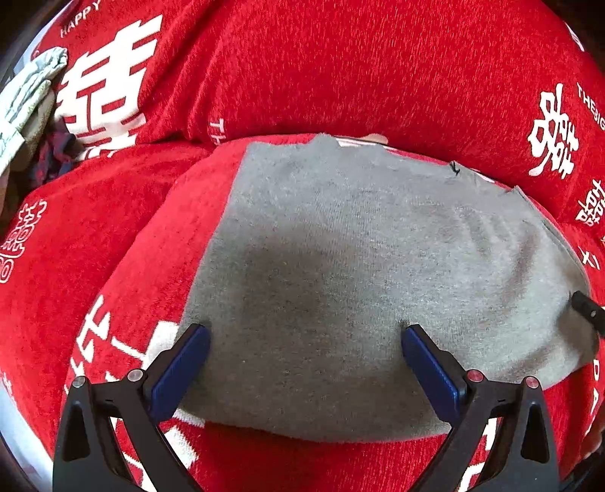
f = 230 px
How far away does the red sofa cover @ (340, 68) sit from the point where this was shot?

It's about 0.214m away.

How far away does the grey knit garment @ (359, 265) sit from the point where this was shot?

It's about 0.135m away.

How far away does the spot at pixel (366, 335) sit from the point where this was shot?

It's about 0.113m away.

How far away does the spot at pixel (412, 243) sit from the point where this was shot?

It's about 0.150m away.

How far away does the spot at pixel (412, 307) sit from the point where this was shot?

It's about 0.121m away.

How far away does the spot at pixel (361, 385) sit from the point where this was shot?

It's about 0.100m away.

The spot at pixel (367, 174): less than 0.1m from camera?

no

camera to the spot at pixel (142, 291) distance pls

About 0.142m from the camera.

